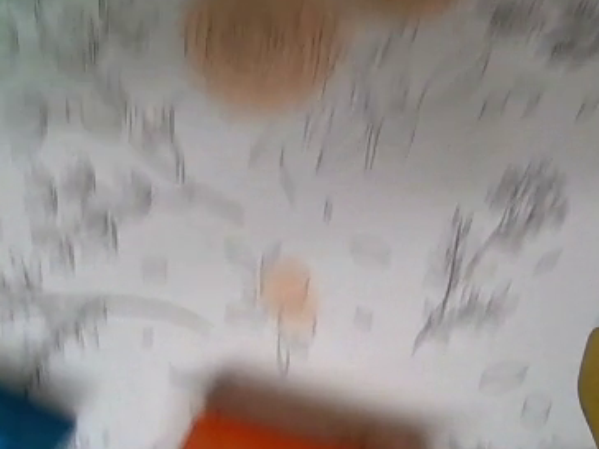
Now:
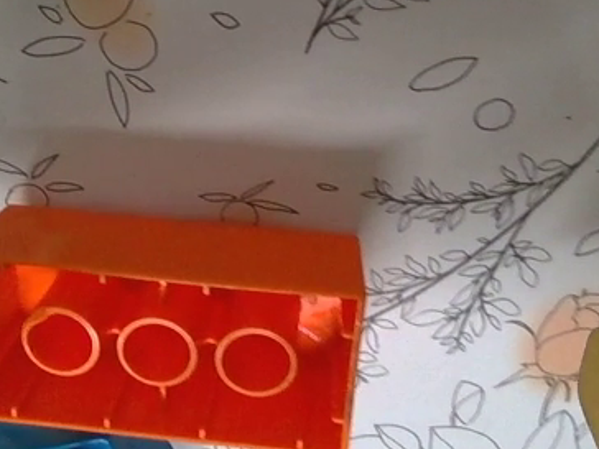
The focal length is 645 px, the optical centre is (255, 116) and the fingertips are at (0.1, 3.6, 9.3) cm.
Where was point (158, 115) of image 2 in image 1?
[308, 371]
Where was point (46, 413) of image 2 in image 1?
out of view
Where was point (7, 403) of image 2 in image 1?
out of view
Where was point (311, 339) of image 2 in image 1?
out of view
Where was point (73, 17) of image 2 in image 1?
[264, 294]
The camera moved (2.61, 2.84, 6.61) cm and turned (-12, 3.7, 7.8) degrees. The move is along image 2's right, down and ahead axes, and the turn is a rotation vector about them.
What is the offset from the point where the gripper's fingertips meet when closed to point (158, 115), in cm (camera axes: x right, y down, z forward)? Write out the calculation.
In image 1: (308, 371)
Lens distortion: small
Corrected for the turn = (308, 371) rotated by (12, -3.7, -7.8) degrees = (288, 218)
Parallax in x = 288 - 158 = 130 px
Pixels from centre = 288 - 255 = 33 px
Depth = (focal length × move right - pixels from centre × move ahead) / parallax = (645 × 2.61 - 33 × 6.61) / 130 = (1683.45 - 218.13) / 130 = 1465.32 / 130 = 11.3 cm
Right of the camera = (x - centre x) × depth / focal length = (158 - 255) × 11.3 / 645 = -1.7 cm
Down from the camera = (y - centre y) × depth / focal length = (115 - 116) × 11.3 / 645 = 0.0 cm
From the fingertips = (right, down, depth) - fingertips = (-1.7, 0.0, 11.3) - (0.1, 3.6, 9.3) = (-1.8, -3.6, 2.0) cm
Would closing now pinch that exact spot? no
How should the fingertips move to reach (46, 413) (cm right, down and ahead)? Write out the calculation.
In image 1: out of view, so can't triangulate
Estimated depth ≈ 10.9 cm
Right of the camera = (x - centre x) × depth / focal length = (46 - 255) × 10.9 / 645 = -3.5 cm
Down from the camera = (y - centre y) × depth / focal length = (413 - 116) × 10.9 / 645 = 5.0 cm
From the fingertips = (right, down, depth) - fingertips = (-3.5, 5.0, 10.9) - (0.1, 3.6, 9.3) = (-3.6, 1.4, 1.6) cm
Would closing now pinch that exact spot? no
